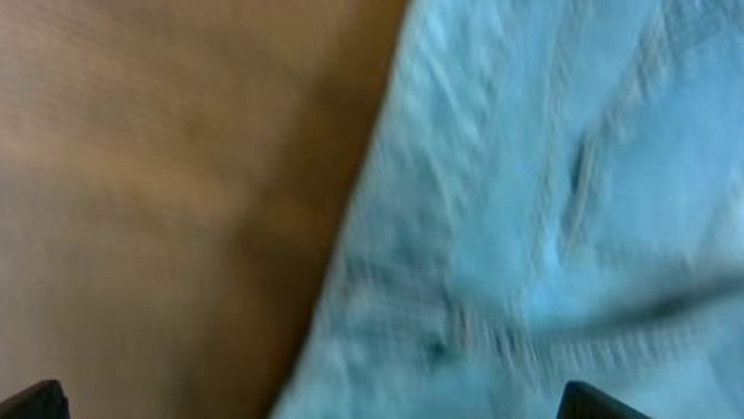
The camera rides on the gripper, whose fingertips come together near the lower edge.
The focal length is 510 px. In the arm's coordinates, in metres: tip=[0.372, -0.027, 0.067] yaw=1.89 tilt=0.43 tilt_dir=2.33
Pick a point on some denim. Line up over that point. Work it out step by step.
Denim: at (576, 246)
Going straight down, the gripper lands at: (221, 267)
Gap right in the picture ~ 0.160 m
Gap up in the picture ~ -0.011 m (measured in the arm's xy plane; from this camera angle, the point appears above the landing spot)
Picture right, in the arm's axes = (cos(yaw), sin(yaw)) = (cos(1.89), sin(1.89)) = (-0.314, 0.949)
Picture up, in the arm's axes = (-sin(yaw), cos(yaw)) = (-0.949, -0.314)
Move = gap right * picture right + gap up * picture up = 0.160 * (-0.314, 0.949) + (-0.011) * (-0.949, -0.314) = (-0.040, 0.155) m
Goal = tip + move = (0.372, -0.027) + (-0.040, 0.155) = (0.332, 0.128) m
Distance to move = sqrt((-0.040)**2 + 0.155**2) = 0.160 m
Lined up before moving (within 0.02 m)? 0.160 >= 0.02, so no
